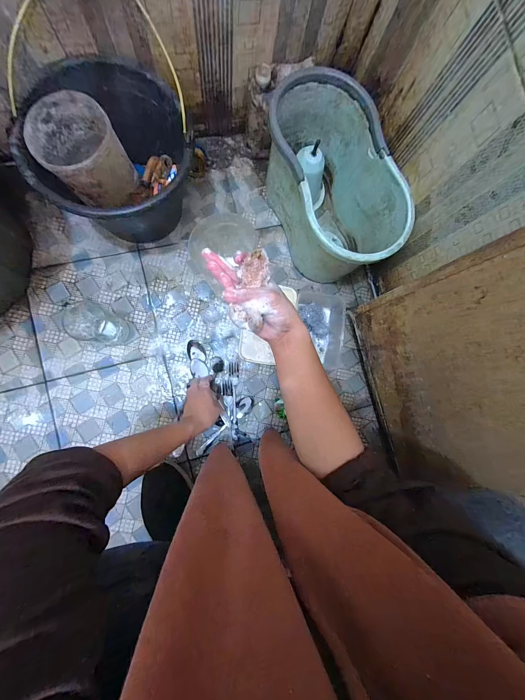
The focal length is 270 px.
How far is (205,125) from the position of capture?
24.59 inches

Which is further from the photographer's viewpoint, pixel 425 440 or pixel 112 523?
pixel 112 523

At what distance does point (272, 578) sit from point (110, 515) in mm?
528

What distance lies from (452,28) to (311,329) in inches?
19.99

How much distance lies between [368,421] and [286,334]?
1.447 ft

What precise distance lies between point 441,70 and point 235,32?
0.350 m

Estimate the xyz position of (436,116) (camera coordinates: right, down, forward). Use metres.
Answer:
(0.277, -0.373, 0.430)

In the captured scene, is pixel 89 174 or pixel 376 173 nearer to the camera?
pixel 89 174

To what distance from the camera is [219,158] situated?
671mm

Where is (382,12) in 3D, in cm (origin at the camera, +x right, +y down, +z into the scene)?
(21.4, -60.2, 48.1)

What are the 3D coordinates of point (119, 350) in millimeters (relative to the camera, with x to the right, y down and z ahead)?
(-318, 0, 599)

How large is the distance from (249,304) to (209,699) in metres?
0.296

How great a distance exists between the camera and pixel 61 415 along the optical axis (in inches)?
22.66

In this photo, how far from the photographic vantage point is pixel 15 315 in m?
0.572

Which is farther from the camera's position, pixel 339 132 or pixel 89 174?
pixel 339 132

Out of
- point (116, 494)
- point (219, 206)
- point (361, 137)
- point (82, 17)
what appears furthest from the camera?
point (219, 206)

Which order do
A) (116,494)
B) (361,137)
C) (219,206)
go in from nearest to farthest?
1. (116,494)
2. (361,137)
3. (219,206)

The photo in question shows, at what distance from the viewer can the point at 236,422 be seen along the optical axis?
621 mm

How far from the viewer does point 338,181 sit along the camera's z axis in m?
0.653

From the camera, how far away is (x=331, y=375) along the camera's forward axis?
66.1 centimetres

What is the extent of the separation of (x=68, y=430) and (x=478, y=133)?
0.882 metres

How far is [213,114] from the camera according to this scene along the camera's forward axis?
60.5cm

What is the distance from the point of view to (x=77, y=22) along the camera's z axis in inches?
16.32
